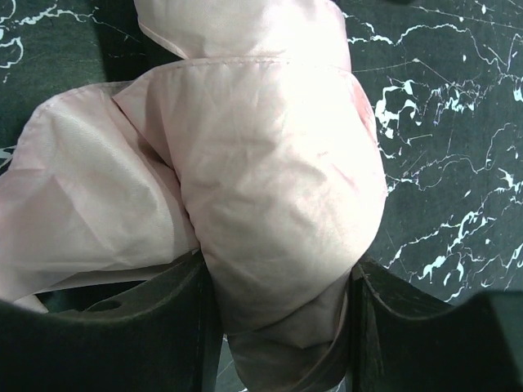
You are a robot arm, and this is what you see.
Prompt: What distance is the fabric at pixel (213, 157) from the robot's fingertips?
Response: 6.6 centimeters.

